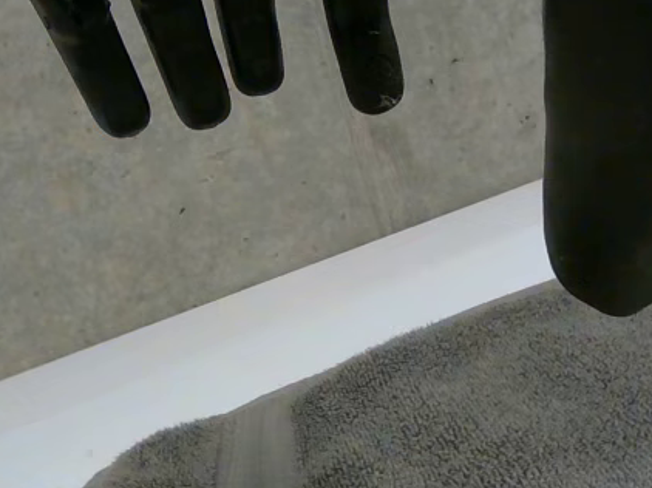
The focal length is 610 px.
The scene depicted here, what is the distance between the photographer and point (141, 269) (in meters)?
0.617

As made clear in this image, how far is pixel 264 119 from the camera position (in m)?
0.633

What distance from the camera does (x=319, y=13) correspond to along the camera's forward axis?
0.634 metres

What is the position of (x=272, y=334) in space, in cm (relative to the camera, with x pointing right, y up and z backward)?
(-4.2, -7.1, -48.9)

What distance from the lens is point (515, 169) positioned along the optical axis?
0.727 metres

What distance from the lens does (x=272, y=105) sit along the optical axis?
0.633 m

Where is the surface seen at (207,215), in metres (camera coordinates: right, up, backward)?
(-0.122, 0.030, -0.629)

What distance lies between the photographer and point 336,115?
2.149 ft

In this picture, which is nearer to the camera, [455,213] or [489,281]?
[489,281]

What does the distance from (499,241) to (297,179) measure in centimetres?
22.7

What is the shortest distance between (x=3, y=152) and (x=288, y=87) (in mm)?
281

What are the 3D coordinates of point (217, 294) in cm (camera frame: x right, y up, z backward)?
(-11.3, -5.2, -64.2)

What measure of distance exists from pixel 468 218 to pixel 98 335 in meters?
0.400

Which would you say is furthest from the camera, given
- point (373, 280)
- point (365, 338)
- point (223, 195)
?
point (223, 195)

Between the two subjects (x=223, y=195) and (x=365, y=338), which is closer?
(x=365, y=338)

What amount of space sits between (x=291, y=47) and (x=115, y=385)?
373mm

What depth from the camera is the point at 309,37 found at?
0.635m

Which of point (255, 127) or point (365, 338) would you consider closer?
point (365, 338)

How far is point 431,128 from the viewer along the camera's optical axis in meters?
0.689

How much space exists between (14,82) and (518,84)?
54.6 centimetres

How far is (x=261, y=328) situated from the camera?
51.4 centimetres

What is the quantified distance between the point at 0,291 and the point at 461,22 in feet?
1.845

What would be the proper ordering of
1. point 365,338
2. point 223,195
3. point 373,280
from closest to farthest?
point 365,338, point 373,280, point 223,195
